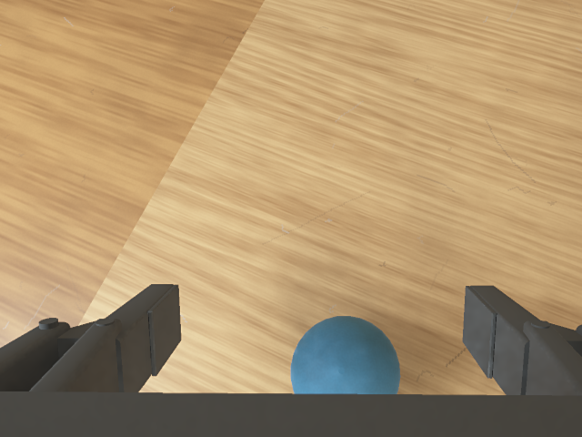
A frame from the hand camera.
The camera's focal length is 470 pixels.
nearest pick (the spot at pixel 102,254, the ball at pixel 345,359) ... The ball at pixel 345,359
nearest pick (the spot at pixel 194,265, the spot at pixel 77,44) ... The spot at pixel 194,265
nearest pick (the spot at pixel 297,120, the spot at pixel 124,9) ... The spot at pixel 297,120
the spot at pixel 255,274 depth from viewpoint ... 210 millimeters
